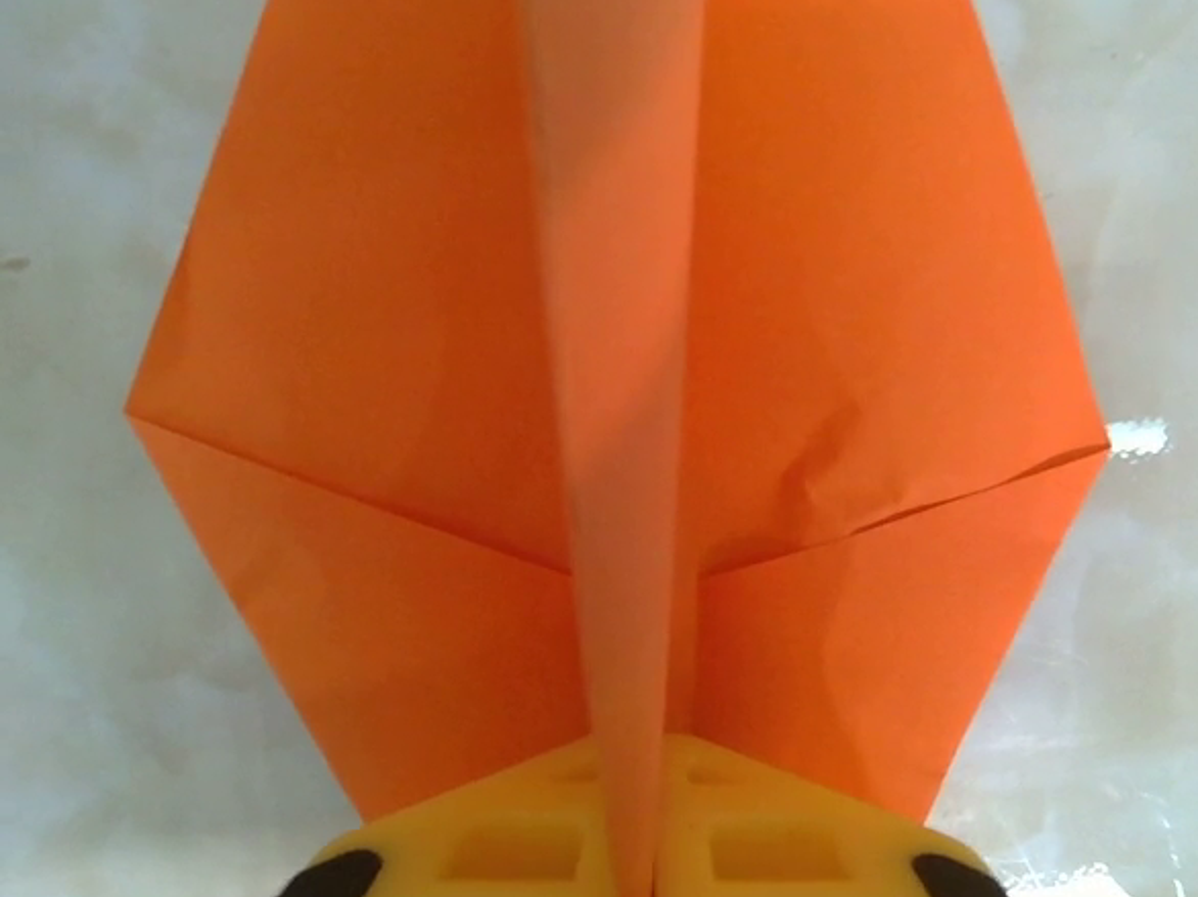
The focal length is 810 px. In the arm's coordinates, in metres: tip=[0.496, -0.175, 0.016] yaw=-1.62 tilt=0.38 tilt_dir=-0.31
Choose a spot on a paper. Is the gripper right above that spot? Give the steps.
Paper: at (610, 383)
Where the gripper would land: (647, 770)
Error right in the picture: about -0.004 m
Error up in the picture: about 0.045 m
Picture right, in the arm's axes = (cos(yaw), sin(yaw)) = (cos(-1.62), sin(-1.62)) = (-0.049, -0.999)
Picture up, in the arm's axes = (-sin(yaw), cos(yaw)) = (0.999, -0.049)
Move = error right * picture right + error up * picture up = -0.004 * (-0.049, -0.999) + 0.045 * (0.999, -0.049) = (0.045, 0.002) m
Target = tip + move = (0.496, -0.175) + (0.045, 0.002) = (0.541, -0.173) m
Distance to move = sqrt(0.045^2 + 0.002^2) = 0.045 m
Lined up (within 0.02 m)? 0.045 >= 0.02, so no
